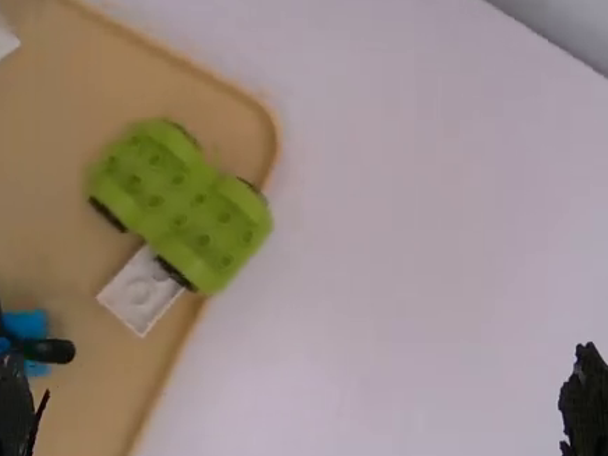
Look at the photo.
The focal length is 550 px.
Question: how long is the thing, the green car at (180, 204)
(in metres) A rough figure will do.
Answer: 0.10

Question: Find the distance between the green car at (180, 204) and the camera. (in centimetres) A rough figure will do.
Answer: 28

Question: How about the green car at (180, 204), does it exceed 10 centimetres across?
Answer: no

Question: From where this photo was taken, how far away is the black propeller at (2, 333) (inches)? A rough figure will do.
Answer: 10

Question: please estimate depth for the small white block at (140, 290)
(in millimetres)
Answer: 292

